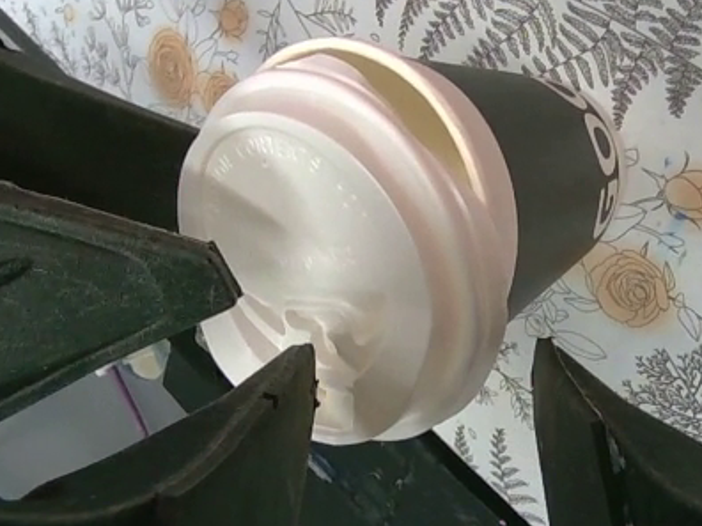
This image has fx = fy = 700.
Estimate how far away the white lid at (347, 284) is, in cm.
15.3
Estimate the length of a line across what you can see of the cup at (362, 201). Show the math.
True size ≈ 7.7 cm
Opposite edges: (227, 94), (508, 318)
Size in pixels = √((508 − 227)² + (318 − 94)²) = 359 px
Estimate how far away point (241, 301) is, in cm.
17.0
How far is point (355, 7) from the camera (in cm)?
27.6
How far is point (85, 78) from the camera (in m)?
0.40
